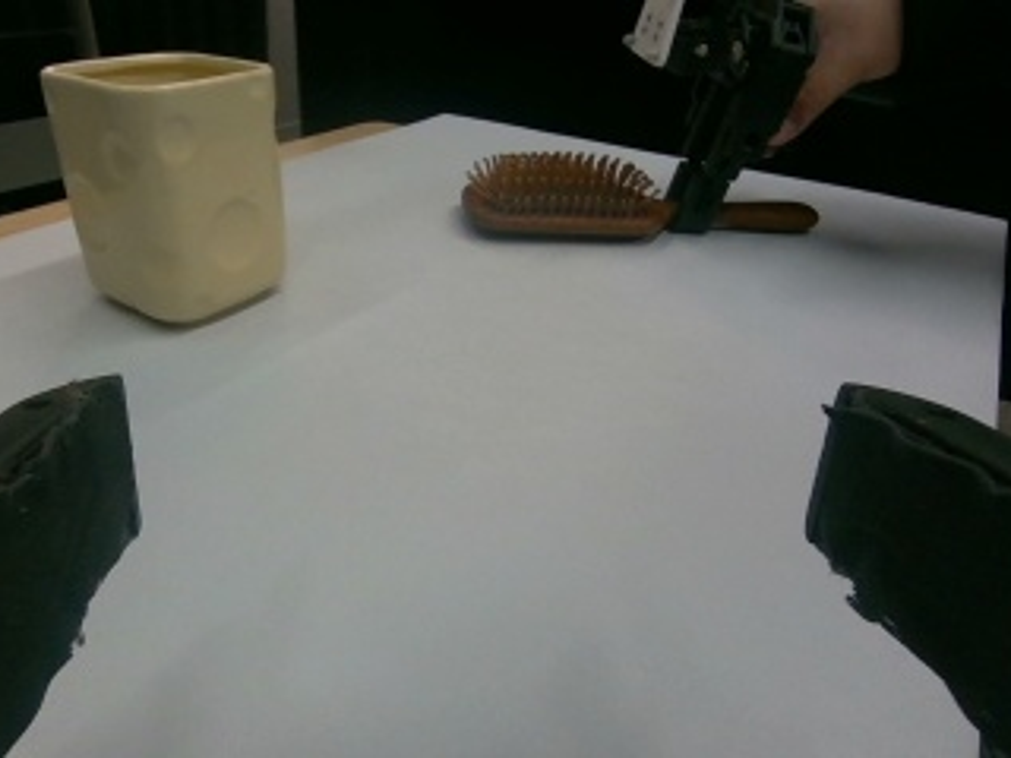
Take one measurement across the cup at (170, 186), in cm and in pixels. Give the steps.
True size ≈ 10.0 cm
Opposite edges: (66, 195), (280, 178)
Size in pixels = √((280 − 66)² + (195 − 178)²) = 215 px
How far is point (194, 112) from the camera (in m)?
0.28
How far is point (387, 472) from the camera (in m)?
0.25
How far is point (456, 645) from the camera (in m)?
0.19
